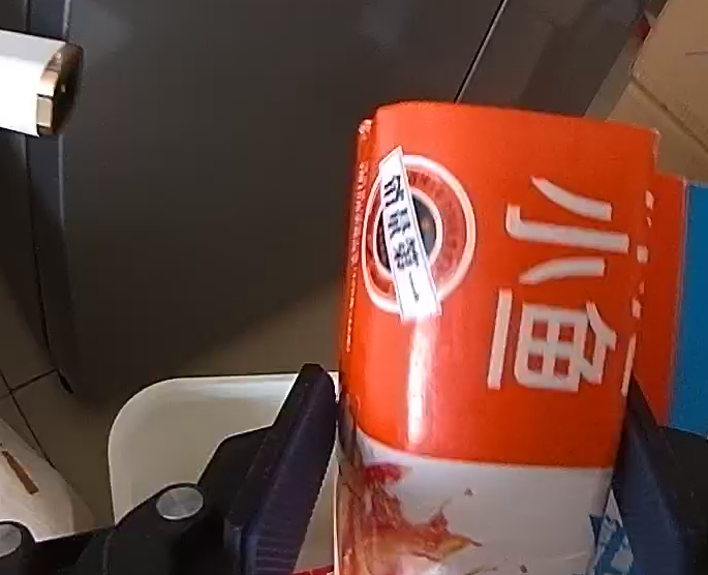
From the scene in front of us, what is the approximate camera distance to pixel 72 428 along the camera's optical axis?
1.832 feet

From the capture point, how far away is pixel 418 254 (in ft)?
0.315

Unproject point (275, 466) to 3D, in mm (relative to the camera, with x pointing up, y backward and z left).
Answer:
(-27, -92, 12)

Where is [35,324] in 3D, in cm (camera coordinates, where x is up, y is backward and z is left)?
(-4.1, -56.3, 31.1)

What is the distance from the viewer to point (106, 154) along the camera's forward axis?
1.179 ft

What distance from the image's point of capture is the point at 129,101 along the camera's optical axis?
1.121 feet

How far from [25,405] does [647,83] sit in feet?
2.694

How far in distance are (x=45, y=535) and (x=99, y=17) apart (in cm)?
24.0

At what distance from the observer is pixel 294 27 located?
39.0 cm

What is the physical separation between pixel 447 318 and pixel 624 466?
4.0 centimetres

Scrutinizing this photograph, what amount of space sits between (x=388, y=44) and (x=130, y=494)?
1.225 feet

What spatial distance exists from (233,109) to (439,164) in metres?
0.343

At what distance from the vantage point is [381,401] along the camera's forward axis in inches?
4.00

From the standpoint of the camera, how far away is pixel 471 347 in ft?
0.307

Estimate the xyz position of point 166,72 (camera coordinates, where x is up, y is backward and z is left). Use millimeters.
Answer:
(120, -345, 112)

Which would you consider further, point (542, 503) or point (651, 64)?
point (651, 64)

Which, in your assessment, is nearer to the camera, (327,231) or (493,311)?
(493,311)

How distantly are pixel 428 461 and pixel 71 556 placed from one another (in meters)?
0.057

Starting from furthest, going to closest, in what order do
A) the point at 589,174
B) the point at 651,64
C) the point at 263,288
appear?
the point at 651,64 → the point at 263,288 → the point at 589,174

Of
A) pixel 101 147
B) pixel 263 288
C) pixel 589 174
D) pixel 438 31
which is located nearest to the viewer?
pixel 589 174

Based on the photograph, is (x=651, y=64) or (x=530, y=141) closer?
(x=530, y=141)

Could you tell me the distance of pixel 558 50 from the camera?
717 mm

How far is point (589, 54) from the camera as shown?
0.794 m
